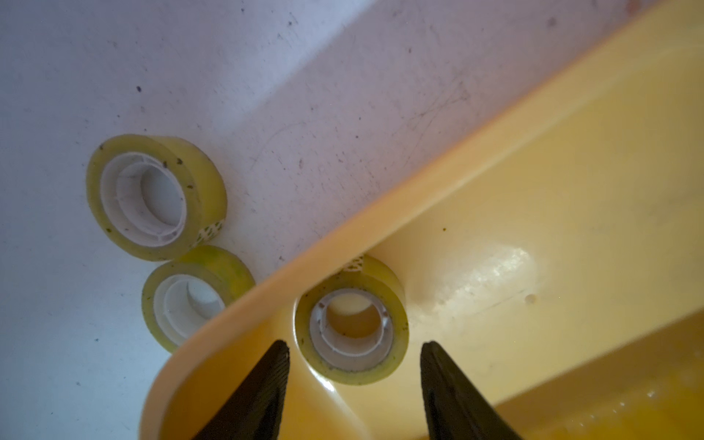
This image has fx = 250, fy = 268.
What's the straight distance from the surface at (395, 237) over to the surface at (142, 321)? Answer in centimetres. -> Approximately 14.1 centimetres.
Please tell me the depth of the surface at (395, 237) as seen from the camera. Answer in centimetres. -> Approximately 10.8 centimetres.
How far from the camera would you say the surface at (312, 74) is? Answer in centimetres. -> Approximately 9.7 centimetres.
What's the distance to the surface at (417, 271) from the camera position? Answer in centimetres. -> Approximately 11.1 centimetres.
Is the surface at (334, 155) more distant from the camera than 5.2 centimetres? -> Yep.
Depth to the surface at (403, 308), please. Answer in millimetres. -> Approximately 99 millimetres.
